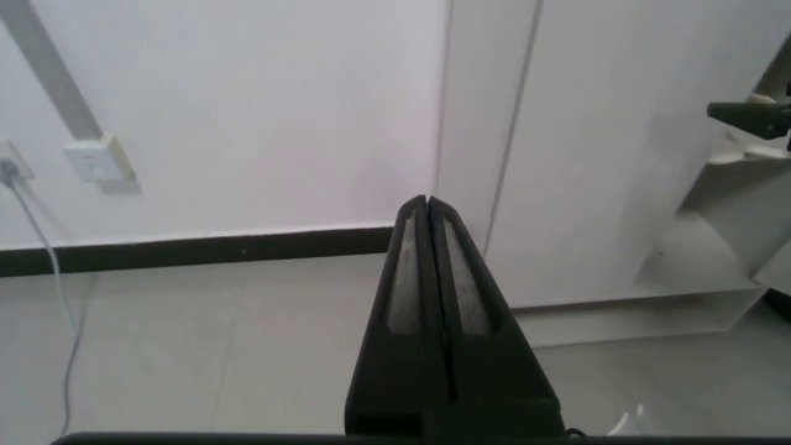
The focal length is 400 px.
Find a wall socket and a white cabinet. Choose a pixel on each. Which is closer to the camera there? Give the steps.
Wall socket: pixel (100, 157), depth ≈ 59.1 cm
White cabinet: pixel (593, 147), depth ≈ 41.5 cm
Comparison: 41.5 < 59.1
Answer: white cabinet
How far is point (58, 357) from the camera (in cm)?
64.8
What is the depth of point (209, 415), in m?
0.597
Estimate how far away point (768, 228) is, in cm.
57.6
